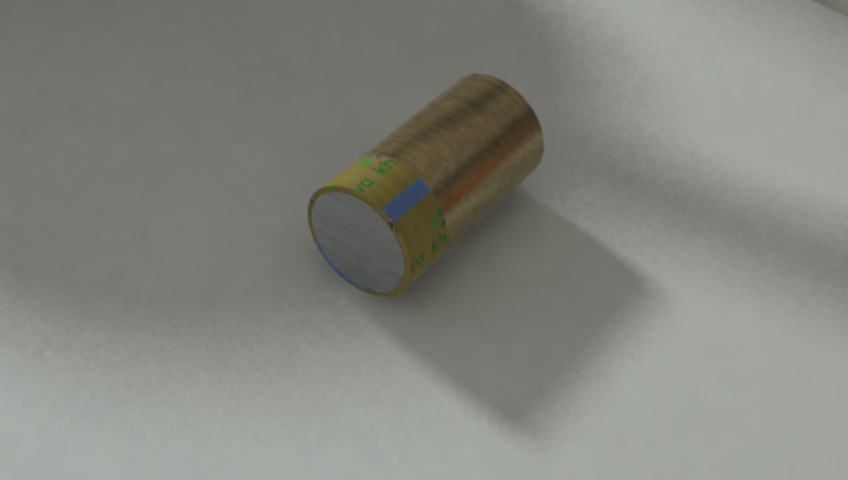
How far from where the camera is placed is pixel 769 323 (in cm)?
34.1

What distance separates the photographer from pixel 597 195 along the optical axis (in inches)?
14.75

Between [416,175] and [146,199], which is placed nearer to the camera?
[416,175]

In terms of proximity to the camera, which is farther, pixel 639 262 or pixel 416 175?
pixel 639 262

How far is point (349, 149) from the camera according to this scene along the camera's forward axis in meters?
0.385

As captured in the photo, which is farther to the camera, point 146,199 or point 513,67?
point 513,67

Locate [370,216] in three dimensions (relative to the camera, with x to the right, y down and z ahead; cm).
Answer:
(-1.3, -0.6, 32.3)

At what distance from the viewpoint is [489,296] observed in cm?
34.3

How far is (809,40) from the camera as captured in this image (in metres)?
0.437

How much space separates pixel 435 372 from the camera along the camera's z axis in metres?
0.323

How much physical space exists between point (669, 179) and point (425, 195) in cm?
8.9

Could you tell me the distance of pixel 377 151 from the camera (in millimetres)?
335

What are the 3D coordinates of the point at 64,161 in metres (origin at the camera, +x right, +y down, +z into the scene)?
(-0.102, -0.022, 0.375)

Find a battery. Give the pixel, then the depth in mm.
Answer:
[425, 184], 328 mm

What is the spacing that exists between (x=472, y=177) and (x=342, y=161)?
0.056 m

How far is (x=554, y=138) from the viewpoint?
39.3cm

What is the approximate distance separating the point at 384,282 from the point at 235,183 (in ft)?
0.206
